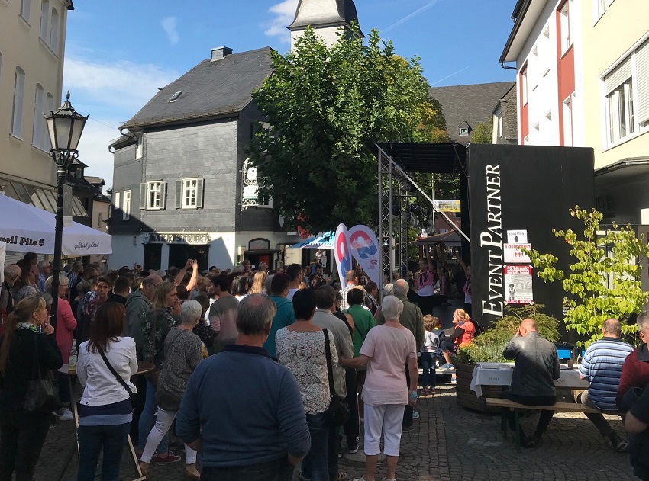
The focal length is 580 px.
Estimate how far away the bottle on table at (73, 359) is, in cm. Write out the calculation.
Edges: (75, 340), (70, 373)
Real span ≈ 31.7 cm
Span in the image = √((75 − 70)² + (373 − 340)²) = 33 px
Distance = focal length × real span ÷ span in the image = 580 × 31.7 ÷ 33 = 557.2 cm
